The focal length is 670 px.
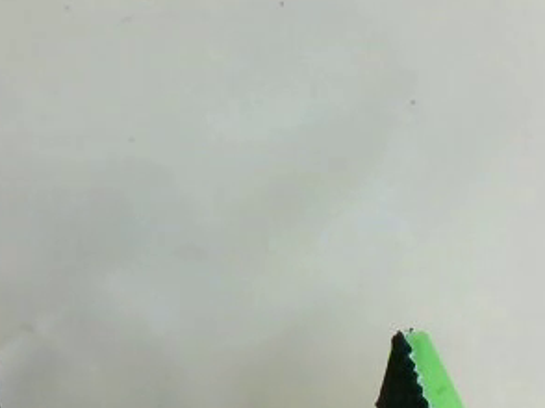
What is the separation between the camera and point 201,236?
23.5cm

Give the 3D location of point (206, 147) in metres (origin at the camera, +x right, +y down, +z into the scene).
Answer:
(-0.023, -0.020, 0.236)

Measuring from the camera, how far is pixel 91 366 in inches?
9.10

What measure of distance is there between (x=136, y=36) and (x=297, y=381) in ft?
0.450

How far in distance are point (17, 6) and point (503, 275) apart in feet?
0.681

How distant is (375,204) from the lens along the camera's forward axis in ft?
0.782

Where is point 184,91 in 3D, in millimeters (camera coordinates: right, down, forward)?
(-31, -40, 237)

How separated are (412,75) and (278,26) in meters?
0.052

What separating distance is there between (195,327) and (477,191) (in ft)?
0.370

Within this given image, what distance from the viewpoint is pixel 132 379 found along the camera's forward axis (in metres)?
0.232

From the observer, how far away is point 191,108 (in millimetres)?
237

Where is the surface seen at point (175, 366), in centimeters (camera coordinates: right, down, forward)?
(-3.3, 5.8, 23.3)

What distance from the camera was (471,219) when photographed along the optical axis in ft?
0.787

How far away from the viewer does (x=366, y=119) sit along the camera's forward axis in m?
0.239

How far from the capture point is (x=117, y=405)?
231 millimetres

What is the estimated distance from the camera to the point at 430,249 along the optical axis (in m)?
0.239

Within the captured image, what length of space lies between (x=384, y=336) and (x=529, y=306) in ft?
0.187

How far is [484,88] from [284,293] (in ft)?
0.347
